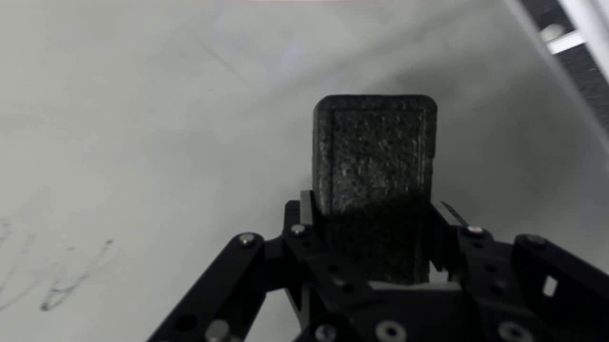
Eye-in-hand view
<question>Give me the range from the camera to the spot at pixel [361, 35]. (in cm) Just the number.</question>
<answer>28.0</answer>
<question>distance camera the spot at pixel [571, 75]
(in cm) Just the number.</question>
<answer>42.5</answer>
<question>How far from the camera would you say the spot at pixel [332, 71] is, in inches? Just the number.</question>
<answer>10.2</answer>
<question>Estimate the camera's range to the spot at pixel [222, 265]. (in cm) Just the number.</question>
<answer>10.3</answer>
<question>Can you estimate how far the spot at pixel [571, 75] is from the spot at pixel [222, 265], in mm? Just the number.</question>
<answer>500</answer>
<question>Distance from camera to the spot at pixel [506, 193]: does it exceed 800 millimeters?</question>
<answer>nope</answer>
